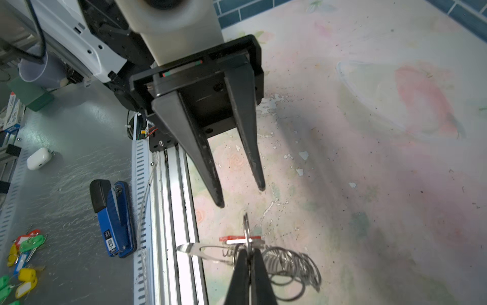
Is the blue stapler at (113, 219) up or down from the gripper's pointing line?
Down.
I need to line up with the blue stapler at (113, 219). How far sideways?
Left: 264 millimetres.
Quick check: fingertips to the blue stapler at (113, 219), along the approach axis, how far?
186 millimetres.
